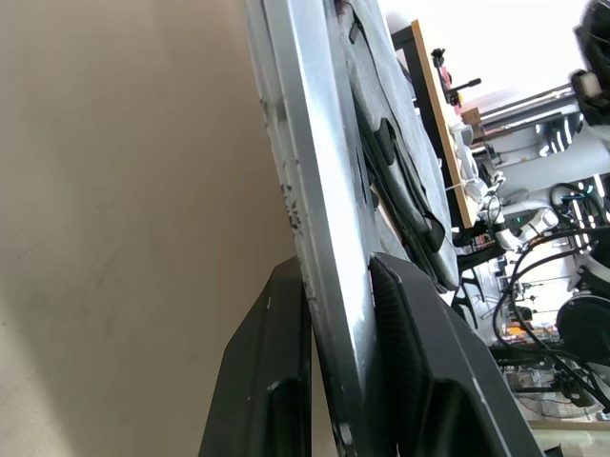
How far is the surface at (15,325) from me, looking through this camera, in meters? 0.08
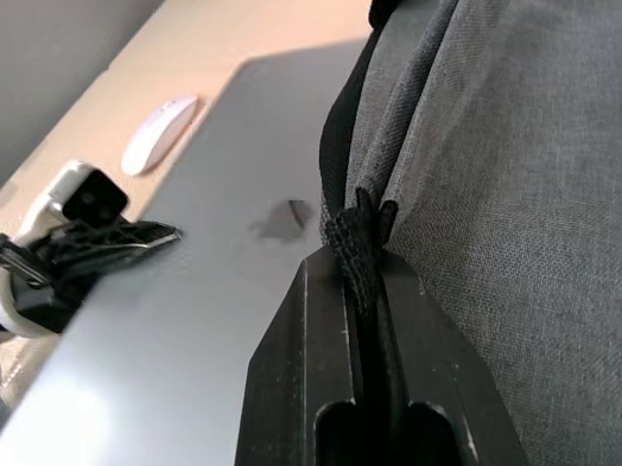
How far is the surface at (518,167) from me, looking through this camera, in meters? 0.12
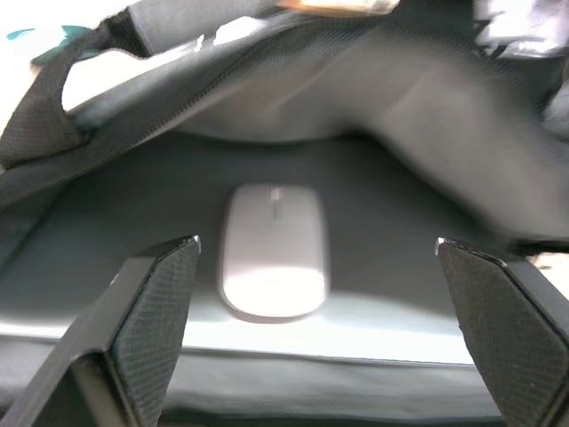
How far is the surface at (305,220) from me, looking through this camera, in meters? 0.22
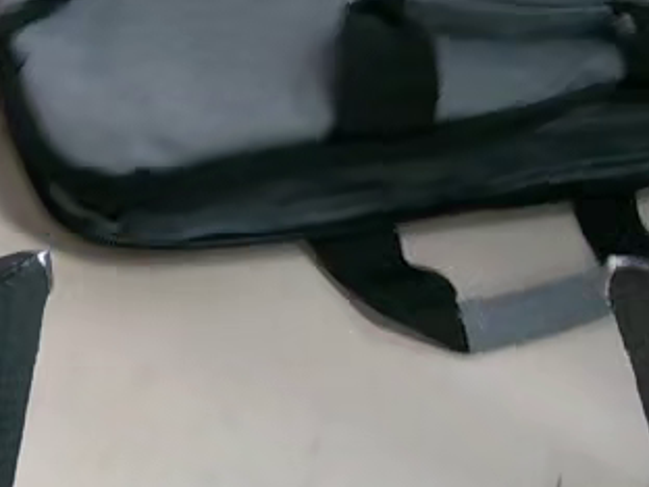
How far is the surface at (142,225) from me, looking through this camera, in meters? 0.26
